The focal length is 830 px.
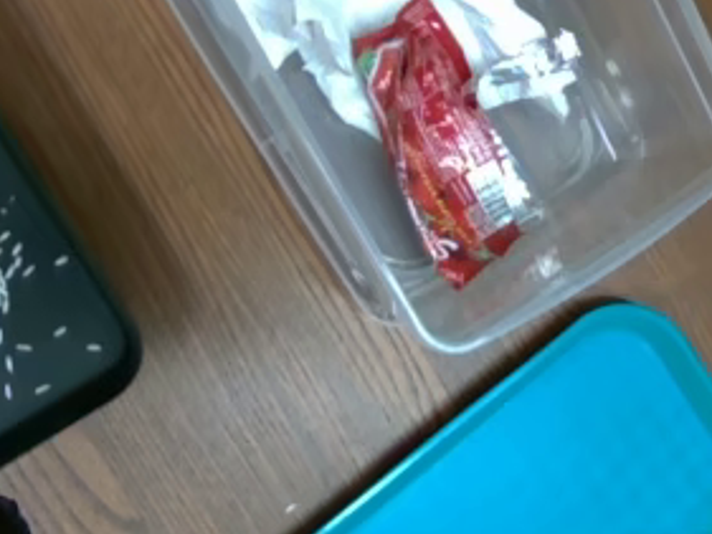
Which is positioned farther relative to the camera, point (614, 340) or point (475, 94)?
point (614, 340)

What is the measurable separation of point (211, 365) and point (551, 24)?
258mm

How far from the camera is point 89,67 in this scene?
40.2 centimetres

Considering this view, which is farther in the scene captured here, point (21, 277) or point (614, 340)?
point (614, 340)

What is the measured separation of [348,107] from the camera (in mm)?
408

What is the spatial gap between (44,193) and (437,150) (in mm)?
184

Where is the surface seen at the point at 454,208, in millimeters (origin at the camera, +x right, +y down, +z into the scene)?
(49, -28, 395)

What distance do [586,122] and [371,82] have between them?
0.14 m

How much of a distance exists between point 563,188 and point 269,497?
0.747 ft

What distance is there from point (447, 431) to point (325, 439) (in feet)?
0.21

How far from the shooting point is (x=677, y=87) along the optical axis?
373mm

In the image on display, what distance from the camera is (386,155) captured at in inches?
16.82

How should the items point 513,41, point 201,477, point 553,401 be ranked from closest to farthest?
point 513,41 → point 201,477 → point 553,401

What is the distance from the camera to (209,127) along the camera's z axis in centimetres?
41.4

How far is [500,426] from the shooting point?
444mm

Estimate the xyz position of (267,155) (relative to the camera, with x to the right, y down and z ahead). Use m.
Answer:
(-0.043, -0.056, 0.420)

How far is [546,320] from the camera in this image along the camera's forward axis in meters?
0.45

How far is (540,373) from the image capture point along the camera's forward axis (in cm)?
44.6

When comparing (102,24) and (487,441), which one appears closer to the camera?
(102,24)

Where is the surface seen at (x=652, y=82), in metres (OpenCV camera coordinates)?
(0.146, -0.091, 0.392)

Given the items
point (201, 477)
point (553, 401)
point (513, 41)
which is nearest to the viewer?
point (513, 41)

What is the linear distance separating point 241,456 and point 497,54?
23.4cm

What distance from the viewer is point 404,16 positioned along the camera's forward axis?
381mm
